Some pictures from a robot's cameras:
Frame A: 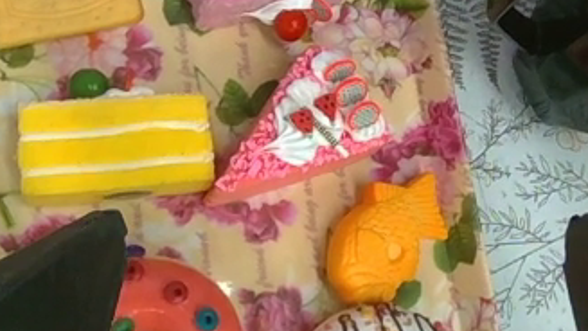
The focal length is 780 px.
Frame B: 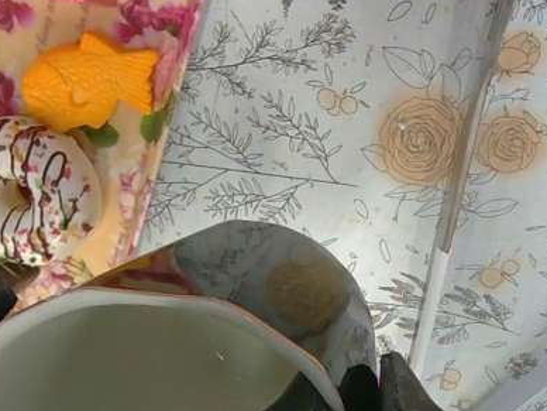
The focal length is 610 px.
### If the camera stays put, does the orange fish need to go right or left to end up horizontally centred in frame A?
Left.

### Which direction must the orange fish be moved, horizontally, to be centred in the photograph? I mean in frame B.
Right.

